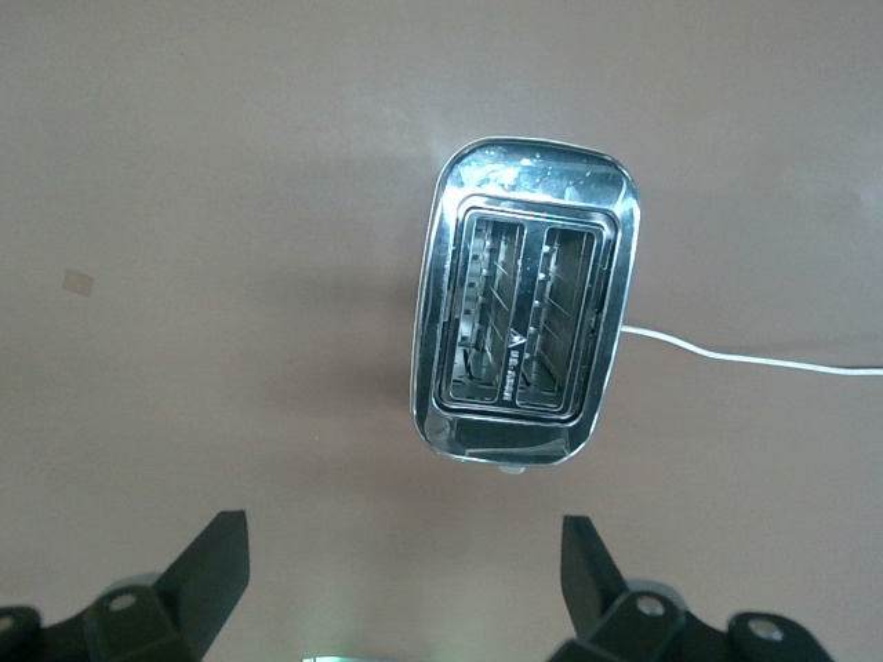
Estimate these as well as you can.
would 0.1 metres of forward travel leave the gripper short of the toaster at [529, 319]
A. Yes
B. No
A
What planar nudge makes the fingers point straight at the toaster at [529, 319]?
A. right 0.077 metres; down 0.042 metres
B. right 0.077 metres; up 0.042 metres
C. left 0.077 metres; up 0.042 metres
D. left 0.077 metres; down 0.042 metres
B
